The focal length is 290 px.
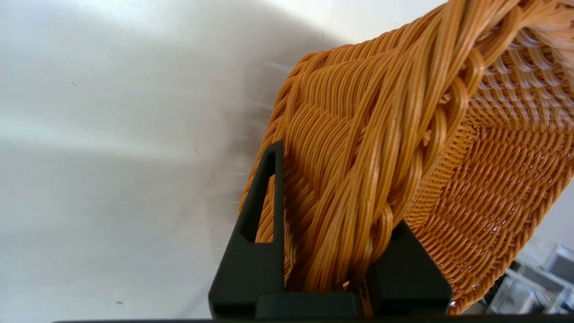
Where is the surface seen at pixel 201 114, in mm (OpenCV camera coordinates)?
(-44, -25, 139)

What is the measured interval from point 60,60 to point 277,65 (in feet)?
0.304

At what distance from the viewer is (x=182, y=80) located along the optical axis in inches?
5.04

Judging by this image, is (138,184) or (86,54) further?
(138,184)

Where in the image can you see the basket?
(470, 179)

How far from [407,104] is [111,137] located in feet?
0.378

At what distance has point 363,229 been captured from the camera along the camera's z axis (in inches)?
2.65

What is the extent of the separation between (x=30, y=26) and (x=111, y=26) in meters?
0.023

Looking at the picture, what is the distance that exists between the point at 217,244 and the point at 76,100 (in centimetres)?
10.6

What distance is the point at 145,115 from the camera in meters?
0.124

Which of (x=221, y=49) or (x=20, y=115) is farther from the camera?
(x=221, y=49)

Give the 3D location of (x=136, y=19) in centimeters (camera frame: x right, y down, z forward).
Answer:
(-5.9, -5.6, 11.0)

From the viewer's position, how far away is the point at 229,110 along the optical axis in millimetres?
148

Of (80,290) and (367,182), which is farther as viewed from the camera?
(80,290)

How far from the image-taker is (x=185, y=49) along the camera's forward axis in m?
0.124

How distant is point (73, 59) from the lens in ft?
0.337

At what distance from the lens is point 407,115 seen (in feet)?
0.204

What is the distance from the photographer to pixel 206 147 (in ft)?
0.484
